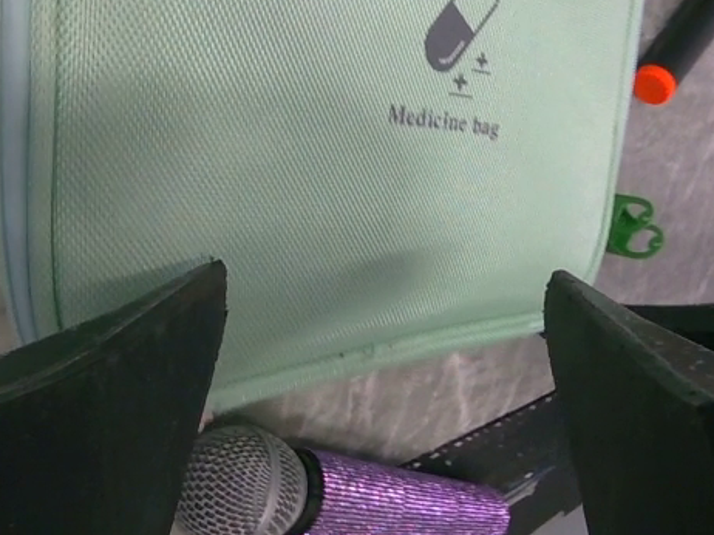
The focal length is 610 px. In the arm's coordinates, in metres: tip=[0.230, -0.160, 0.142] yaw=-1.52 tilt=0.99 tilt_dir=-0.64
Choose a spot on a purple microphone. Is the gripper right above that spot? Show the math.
Purple microphone: pixel (252, 489)
Where the gripper would land: (298, 250)
Error right in the image: about 0.010 m (as if seen from straight overhead; perspective puts the point's pixel left of the landing spot)
Error up in the image: about -0.112 m
Image right, in the arm's axes = (cos(yaw), sin(yaw)) = (cos(-1.52), sin(-1.52)) = (0.051, -0.999)
Image up, in the arm's axes = (-sin(yaw), cos(yaw)) = (0.999, 0.051)
Move = error right * image right + error up * image up = 0.010 * (0.051, -0.999) + (-0.112) * (0.999, 0.051) = (-0.111, -0.016) m
Target = tip + move = (0.230, -0.160) + (-0.111, -0.016) = (0.119, -0.176) m
Distance to move = sqrt((-0.111)^2 + (-0.016)^2) = 0.112 m
Lined up (within 0.02 m)? 0.112 >= 0.02, so no
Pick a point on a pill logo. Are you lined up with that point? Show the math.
Pill logo: pixel (473, 2)
Where the gripper would land: (298, 250)
Error right in the image: about 0.065 m
Error up in the image: about 0.075 m
Image right, in the arm's axes = (cos(yaw), sin(yaw)) = (cos(-1.52), sin(-1.52)) = (0.051, -0.999)
Image up, in the arm's axes = (-sin(yaw), cos(yaw)) = (0.999, 0.051)
Move = error right * image right + error up * image up = 0.065 * (0.051, -0.999) + 0.075 * (0.999, 0.051) = (0.078, -0.061) m
Target = tip + move = (0.230, -0.160) + (0.078, -0.061) = (0.308, -0.221) m
Distance to move = sqrt(0.078^2 + (-0.061)^2) = 0.099 m
Lined up (within 0.02 m)? 0.099 >= 0.02, so no
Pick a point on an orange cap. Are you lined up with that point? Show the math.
Orange cap: pixel (654, 85)
Where the gripper would land: (298, 250)
Error right in the image: about 0.366 m
Error up in the image: about 0.054 m
Image right, in the arm's axes = (cos(yaw), sin(yaw)) = (cos(-1.52), sin(-1.52)) = (0.051, -0.999)
Image up, in the arm's axes = (-sin(yaw), cos(yaw)) = (0.999, 0.051)
Move = error right * image right + error up * image up = 0.366 * (0.051, -0.999) + 0.054 * (0.999, 0.051) = (0.073, -0.363) m
Target = tip + move = (0.230, -0.160) + (0.073, -0.363) = (0.303, -0.523) m
Distance to move = sqrt(0.073^2 + (-0.363)^2) = 0.370 m
Lined up (within 0.02 m)? 0.370 >= 0.02, so no
